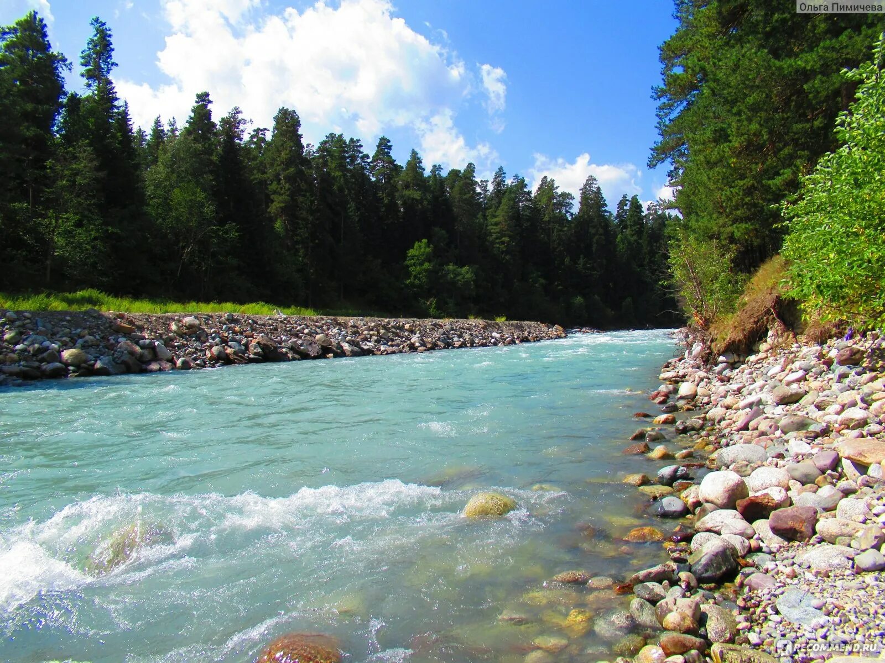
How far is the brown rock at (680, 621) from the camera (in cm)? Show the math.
Edges: (662, 620), (698, 628)
Actual span ≈ 22.7 cm
Span in pixels = √((698 - 662)² + (628 - 620)²) = 37 px
Focal length ≈ 500 px
Depth = focal length · actual span / span in pixels = 500 · 22.7 / 37 = 306.8 cm
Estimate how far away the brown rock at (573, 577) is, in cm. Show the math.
Edges: (553, 577), (590, 577)
Actual span ≈ 28.4 cm
Span in pixels = 590 - 553 = 37 px
Depth = focal length · actual span / span in pixels = 500 · 28.4 / 37 = 383.8 cm
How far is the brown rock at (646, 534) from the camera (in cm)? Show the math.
Edges: (624, 537), (664, 534)
Actual span ≈ 35.4 cm
Span in pixels = √((664 - 624)² + (537 - 534)²) = 40 px
Depth = focal length · actual span / span in pixels = 500 · 35.4 / 40 = 442.5 cm
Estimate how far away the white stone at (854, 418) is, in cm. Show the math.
Edges: (838, 418), (868, 418)
Actual span ≈ 32.0 cm
Span in pixels = 868 - 838 = 30 px
Depth = focal length · actual span / span in pixels = 500 · 32.0 / 30 = 533.3 cm
